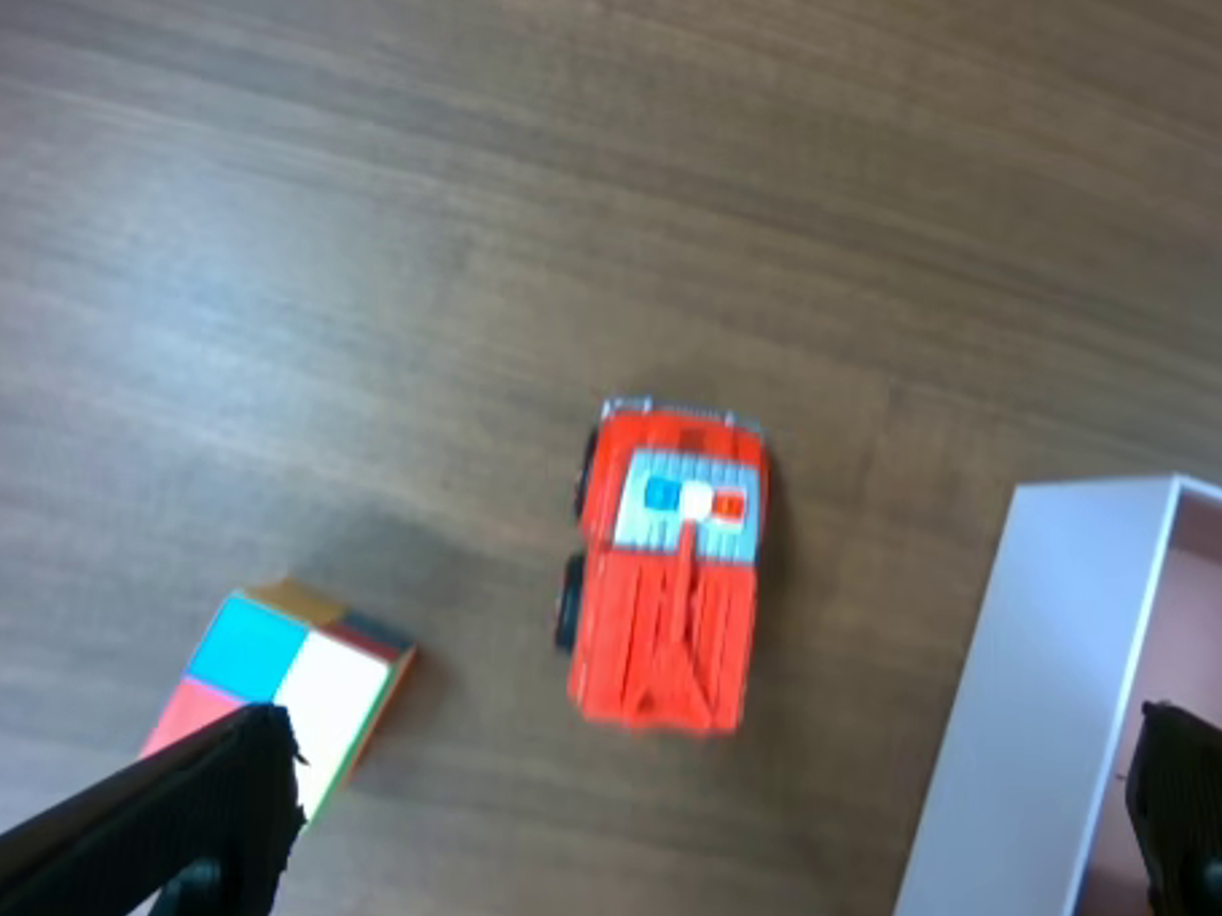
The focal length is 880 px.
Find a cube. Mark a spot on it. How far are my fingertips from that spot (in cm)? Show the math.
Where the fingertips would meet: at (710, 749), depth ≈ 9.5 cm
Cube: at (296, 654), depth ≈ 24.0 cm
Forward = object depth - fingertip depth = 24.0 - 9.5 = 14.5 cm
Right of the fingertips ≈ -11.6 cm
Down from the fingertips ≈ 2.5 cm
Total distance = sqrt(forward^2 + right^2 + down^2) = sqrt(14.5^2 + (-11.6)^2 + 2.5^2) = 18.7 cm
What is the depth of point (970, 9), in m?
0.35
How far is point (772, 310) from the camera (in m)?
0.33
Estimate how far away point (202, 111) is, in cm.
29.7
